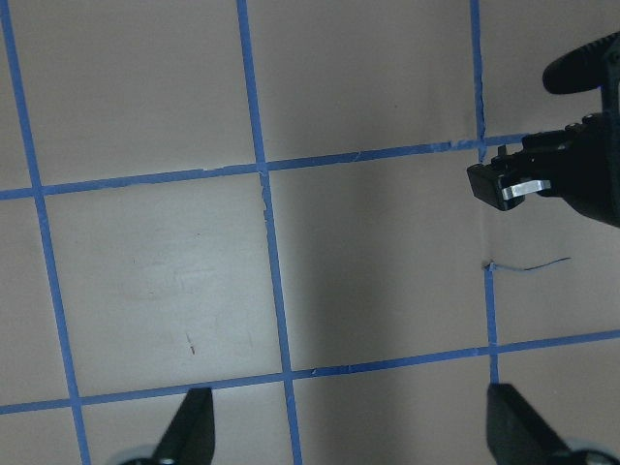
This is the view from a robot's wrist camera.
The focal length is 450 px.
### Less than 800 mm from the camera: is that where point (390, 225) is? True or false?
true

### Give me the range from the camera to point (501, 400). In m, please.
0.134 m

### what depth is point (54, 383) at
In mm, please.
506 mm

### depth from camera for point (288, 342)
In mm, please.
513 mm

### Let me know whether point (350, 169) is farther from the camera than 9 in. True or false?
true

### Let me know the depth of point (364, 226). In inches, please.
19.7 in

